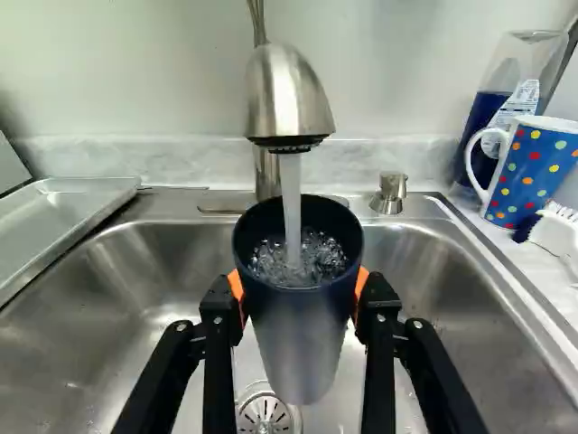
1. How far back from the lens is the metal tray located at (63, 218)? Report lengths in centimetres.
Around 35.9 centimetres.
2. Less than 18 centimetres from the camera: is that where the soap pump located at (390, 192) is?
No.
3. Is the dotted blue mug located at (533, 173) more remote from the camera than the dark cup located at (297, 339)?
Yes.
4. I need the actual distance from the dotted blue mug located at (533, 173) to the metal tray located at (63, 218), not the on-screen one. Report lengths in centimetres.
Around 70.1 centimetres.
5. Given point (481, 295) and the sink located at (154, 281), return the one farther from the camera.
The sink located at (154, 281).
